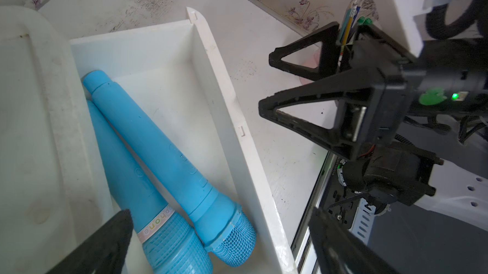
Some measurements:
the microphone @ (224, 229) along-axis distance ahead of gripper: 41mm.
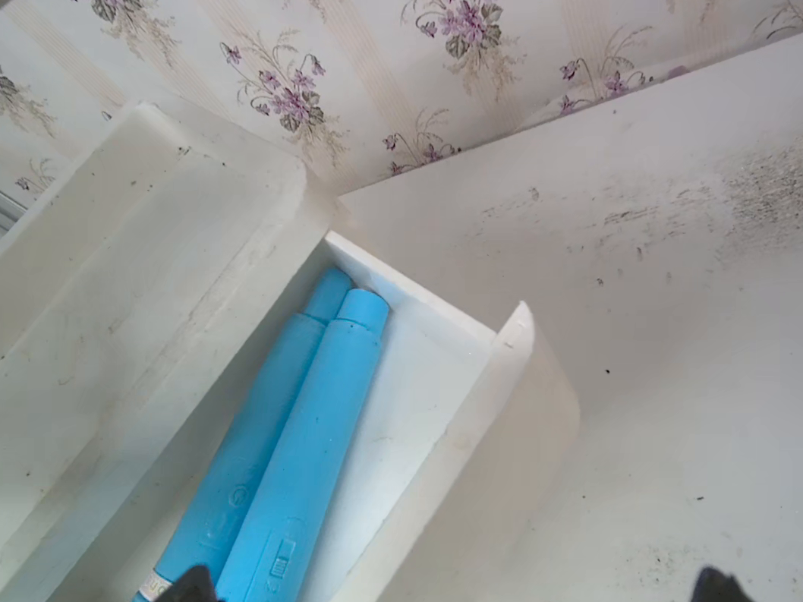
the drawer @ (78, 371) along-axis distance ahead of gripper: 163mm.
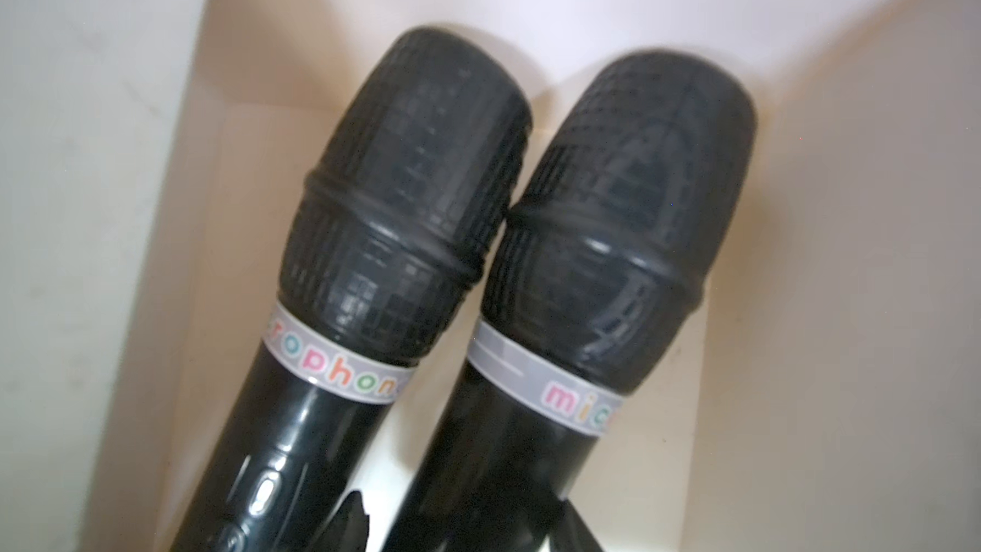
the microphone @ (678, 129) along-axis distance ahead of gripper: 23mm.
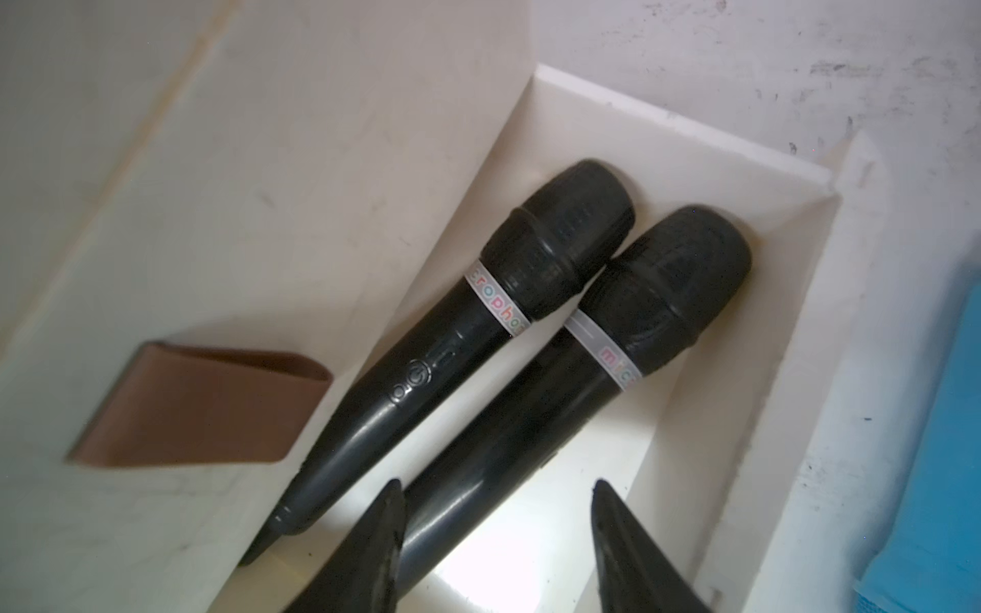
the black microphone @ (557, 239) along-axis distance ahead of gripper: 73mm.
